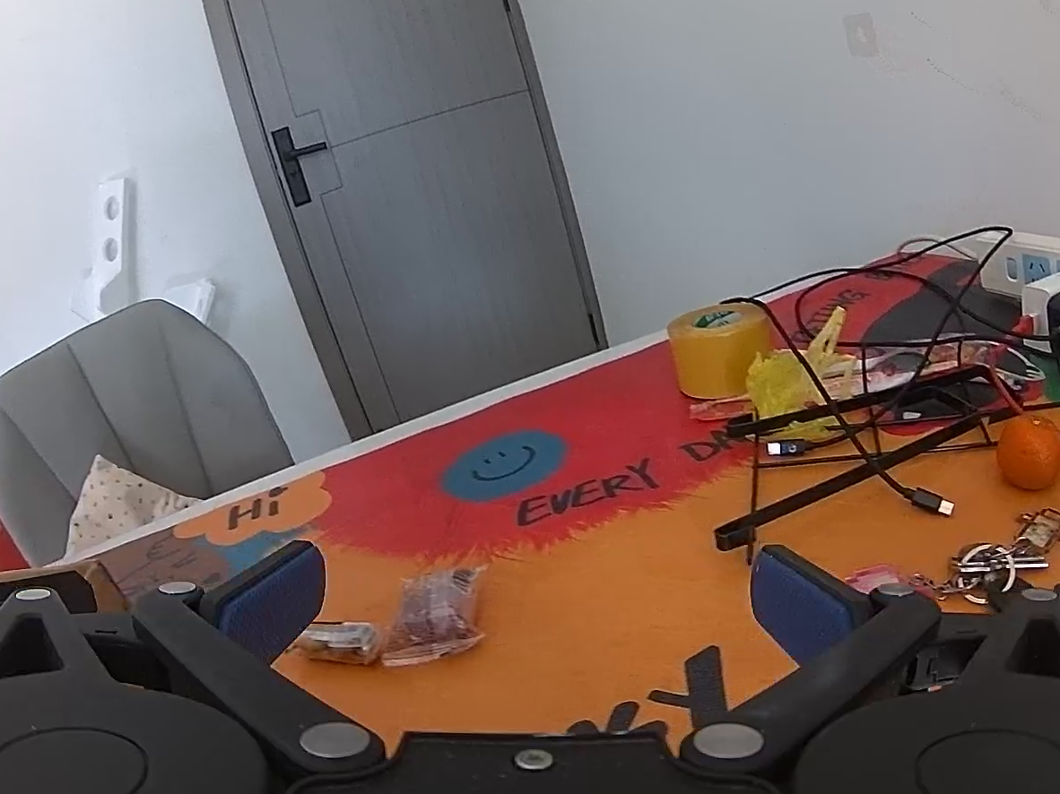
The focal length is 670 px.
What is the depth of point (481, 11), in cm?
174.9
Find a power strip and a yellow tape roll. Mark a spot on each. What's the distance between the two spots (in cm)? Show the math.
Power strip: at (1030, 258), depth ≈ 43.5 cm
Yellow tape roll: at (716, 343), depth ≈ 47.0 cm
Offset across the image ≈ 29.0 cm
Depth offset = 47.0 - 43.5 = 3.5 cm
Straight-line distance = √(offset across the image² + depth offset²) = √(29.0² + 3.5²) = 29.2 cm
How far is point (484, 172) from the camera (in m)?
1.913
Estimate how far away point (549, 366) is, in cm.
216.0
